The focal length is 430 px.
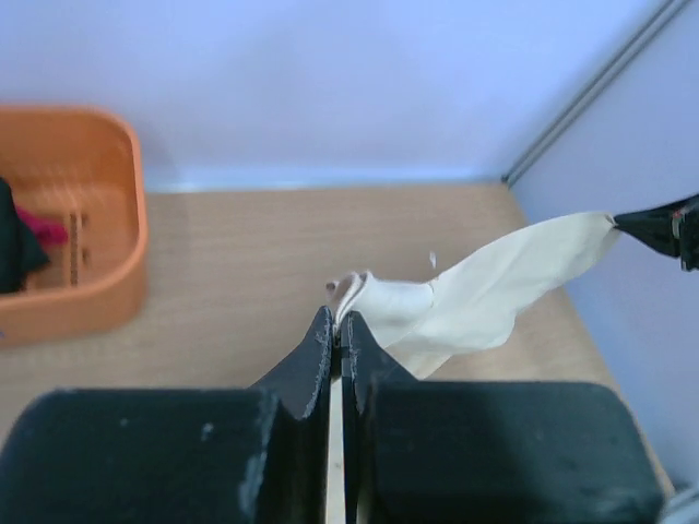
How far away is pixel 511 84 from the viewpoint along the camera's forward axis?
0.812 m

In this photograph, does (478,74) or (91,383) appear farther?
(478,74)

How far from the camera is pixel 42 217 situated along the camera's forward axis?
0.628m

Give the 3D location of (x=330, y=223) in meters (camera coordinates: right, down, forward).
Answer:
(-0.038, -0.077, 0.808)

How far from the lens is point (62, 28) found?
1.650 feet

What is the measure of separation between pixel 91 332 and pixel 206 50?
414 millimetres

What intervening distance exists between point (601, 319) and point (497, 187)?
0.372 metres

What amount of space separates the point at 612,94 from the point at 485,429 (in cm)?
101.6

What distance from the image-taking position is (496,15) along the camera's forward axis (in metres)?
0.668

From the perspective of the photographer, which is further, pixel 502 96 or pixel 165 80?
pixel 502 96

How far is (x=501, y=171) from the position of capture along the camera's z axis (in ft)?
3.524

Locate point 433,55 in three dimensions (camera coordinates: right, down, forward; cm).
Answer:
(13.5, -34.3, 69.8)

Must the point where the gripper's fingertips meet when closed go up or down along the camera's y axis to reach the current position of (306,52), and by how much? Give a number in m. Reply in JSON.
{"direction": "up", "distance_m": 0.329}

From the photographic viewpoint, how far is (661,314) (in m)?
0.778

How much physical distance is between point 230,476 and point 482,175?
111.2 centimetres

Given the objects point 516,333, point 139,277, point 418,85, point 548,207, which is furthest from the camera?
point 548,207

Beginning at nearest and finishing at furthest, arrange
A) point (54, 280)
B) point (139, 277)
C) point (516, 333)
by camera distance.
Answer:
point (139, 277) → point (54, 280) → point (516, 333)

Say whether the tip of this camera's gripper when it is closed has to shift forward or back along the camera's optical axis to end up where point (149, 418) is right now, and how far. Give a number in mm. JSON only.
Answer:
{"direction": "back", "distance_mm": 117}

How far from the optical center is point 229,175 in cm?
80.1

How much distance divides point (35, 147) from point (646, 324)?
3.461 feet

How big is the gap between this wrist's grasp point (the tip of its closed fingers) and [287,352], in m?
0.526

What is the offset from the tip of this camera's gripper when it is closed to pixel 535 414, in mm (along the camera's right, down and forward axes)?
(18, -7, -117)

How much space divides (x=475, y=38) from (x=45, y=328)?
29.26 inches

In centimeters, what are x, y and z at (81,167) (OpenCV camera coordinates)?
(-40.3, -14.5, 63.6)

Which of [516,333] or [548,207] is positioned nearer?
[516,333]

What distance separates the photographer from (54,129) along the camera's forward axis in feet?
1.878

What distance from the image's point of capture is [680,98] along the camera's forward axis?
73.2 centimetres
